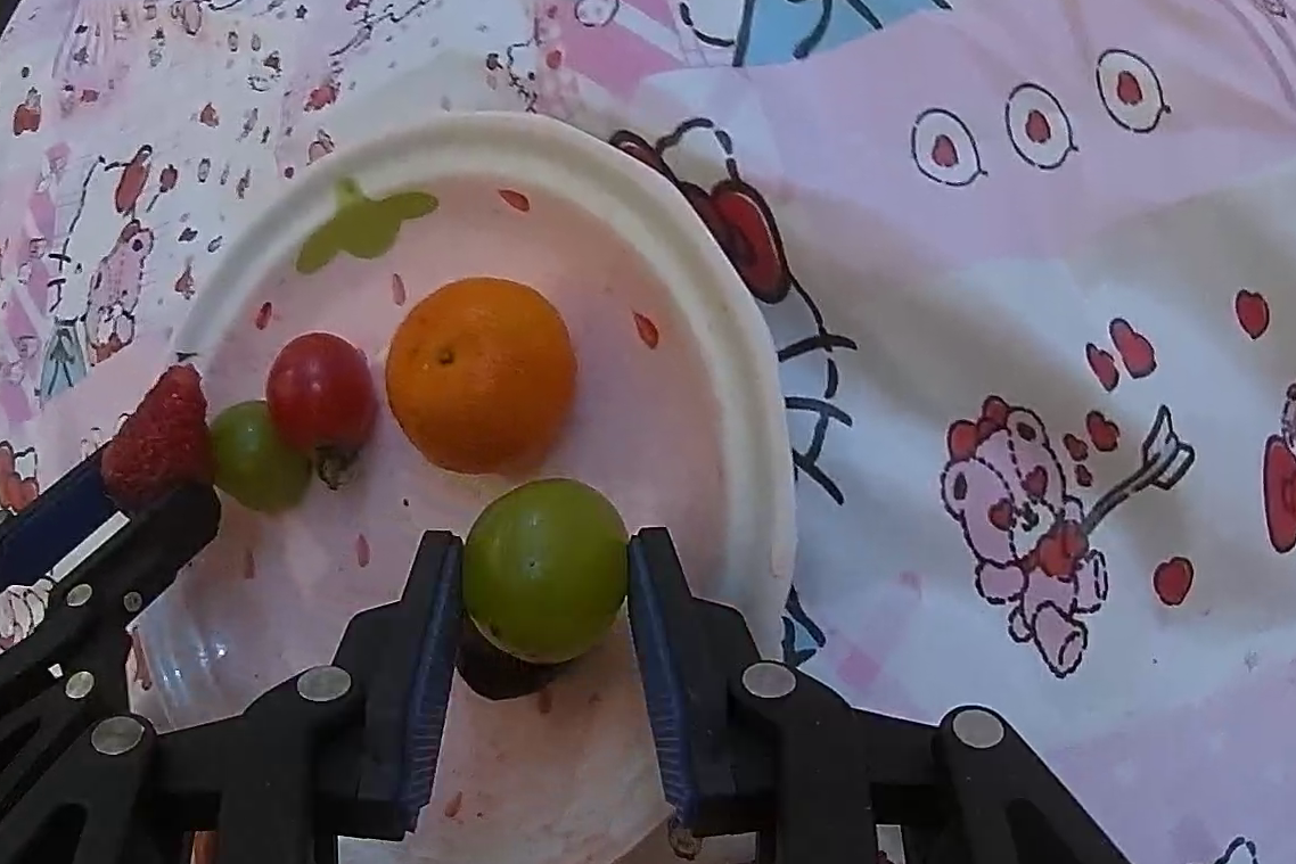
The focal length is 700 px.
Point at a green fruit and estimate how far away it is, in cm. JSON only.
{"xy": [544, 567], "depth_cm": 11.4}
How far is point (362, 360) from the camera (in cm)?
18.4
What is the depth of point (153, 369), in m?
0.221
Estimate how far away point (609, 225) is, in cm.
15.1
